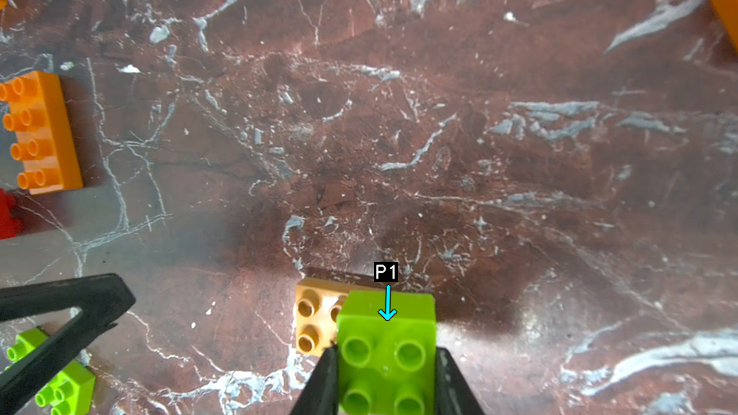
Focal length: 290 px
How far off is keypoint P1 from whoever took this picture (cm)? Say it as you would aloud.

Nine centimetres.

